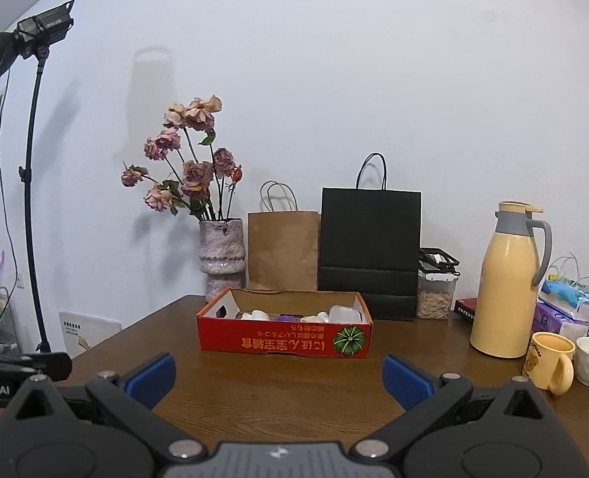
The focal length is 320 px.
What's the range from the camera to the point at (25, 256) (centimetres)? Roughly 121.6 cm from the viewpoint.
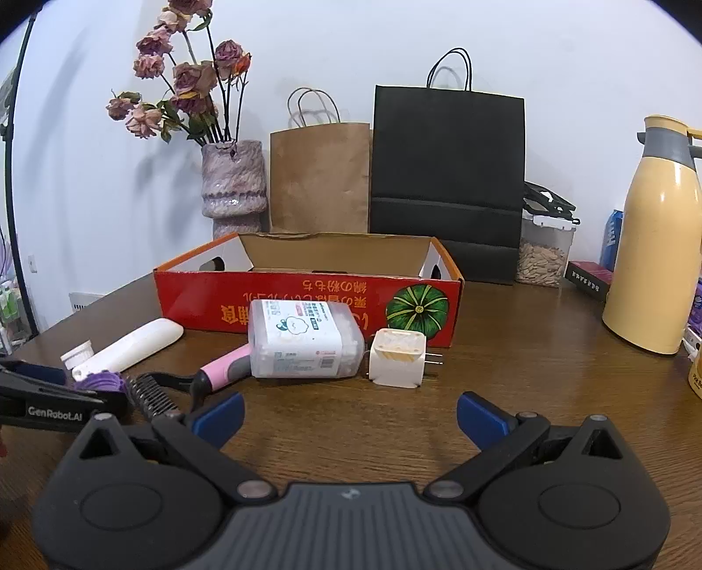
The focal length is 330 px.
What's the range from the camera to the point at (172, 290) (centimetres)? Roughly 32.3 cm from the viewpoint.
